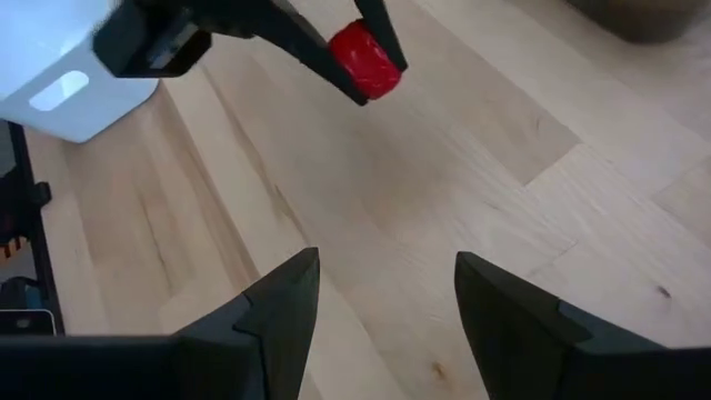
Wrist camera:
What's the spatial distance between point (438,299) and point (552,240), in cm? Roughly is fine. Tell me briefly. Just about 8 centimeters.
Range to point (430,385), in cm? Roughly is fine. Tell me briefly. Close to 21 centimeters.
I want to know how far point (669,85) is from the camera. (in cm) Roughly is fine. Tell me briefly. 23 centimeters, roughly.
Tell me the distance from the viewpoint to point (270,335). (in cm) Roughly is fine. Answer in a sentence. It's 6 centimeters away.
is the camera less than 50 centimeters away from point (643,125)
True or false? True
I want to know how far point (552,240) is from the camera. (in cm) Roughly is fine. Tell me briefly. 22 centimeters.
Which of these two is further from the camera: point (103,88), point (438,299)? Answer in a sentence. Point (103,88) is more distant.
Length of the straight line joining point (270,335) and point (669,85), in cm? Roughly is fine. Tell me briefly. Estimated: 29 centimeters.
